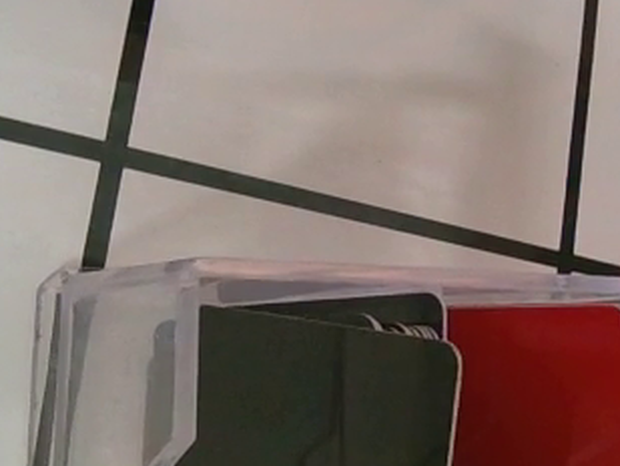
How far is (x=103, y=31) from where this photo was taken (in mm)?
153

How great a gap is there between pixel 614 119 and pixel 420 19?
5.4 centimetres

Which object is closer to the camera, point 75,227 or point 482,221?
point 75,227

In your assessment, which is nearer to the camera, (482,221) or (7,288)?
(7,288)

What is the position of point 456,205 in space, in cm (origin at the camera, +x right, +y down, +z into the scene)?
(3.2, -0.6, 17.1)

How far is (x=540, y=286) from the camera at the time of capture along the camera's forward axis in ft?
0.565

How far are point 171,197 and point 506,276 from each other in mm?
73

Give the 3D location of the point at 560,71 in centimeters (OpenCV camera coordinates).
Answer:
(5.9, -3.8, 18.4)

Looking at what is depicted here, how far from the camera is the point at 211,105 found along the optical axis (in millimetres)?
157

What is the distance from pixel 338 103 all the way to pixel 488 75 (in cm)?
3.7

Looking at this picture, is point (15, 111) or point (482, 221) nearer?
point (15, 111)

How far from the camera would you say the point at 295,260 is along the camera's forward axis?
15.7 cm

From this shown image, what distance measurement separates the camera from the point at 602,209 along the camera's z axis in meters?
0.183

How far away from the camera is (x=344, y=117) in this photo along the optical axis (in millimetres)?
165

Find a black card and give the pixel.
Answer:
(310, 458)

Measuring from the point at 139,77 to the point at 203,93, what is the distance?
0.039ft

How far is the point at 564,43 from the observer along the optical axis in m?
0.186

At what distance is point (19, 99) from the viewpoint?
14.6 cm
